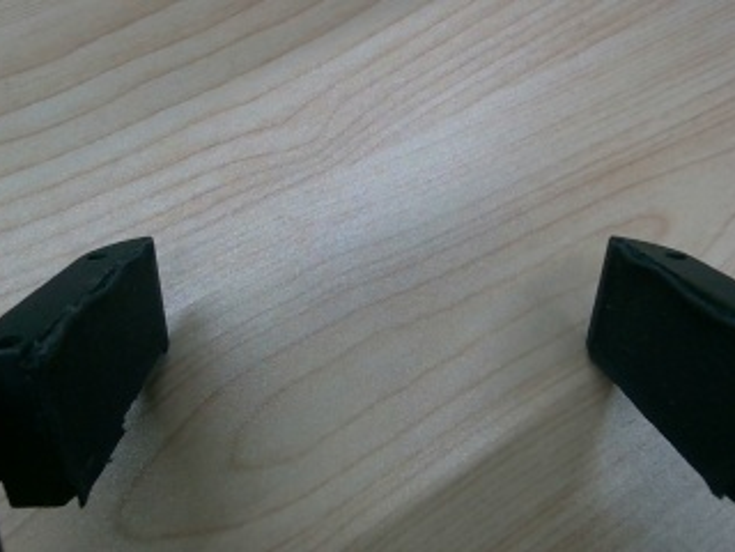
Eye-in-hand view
greater camera distance (the surface at x=115, y=221, the surface at x=720, y=465): surface at x=115, y=221
range to the surface at x=311, y=410 (meters): 0.096
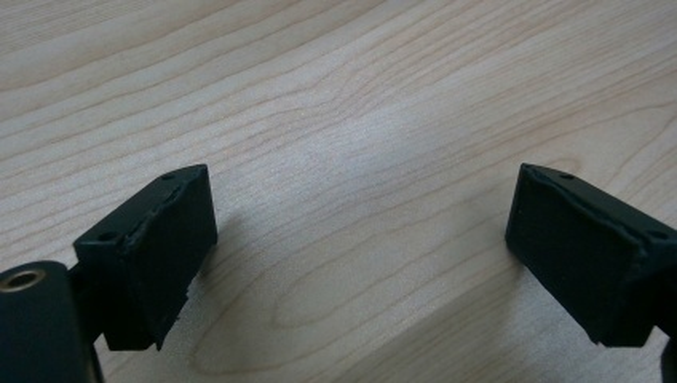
greater camera distance (the surface at x=508, y=252, the surface at x=144, y=288): surface at x=508, y=252
range to the surface at x=336, y=321 (meters): 0.093
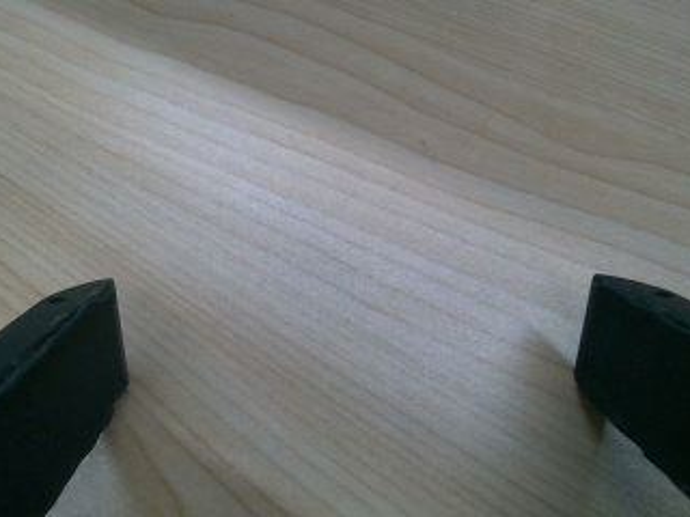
greater camera distance (the surface at x=574, y=182, the surface at x=568, y=369): surface at x=574, y=182
range to the surface at x=1, y=93 (meters): 0.125
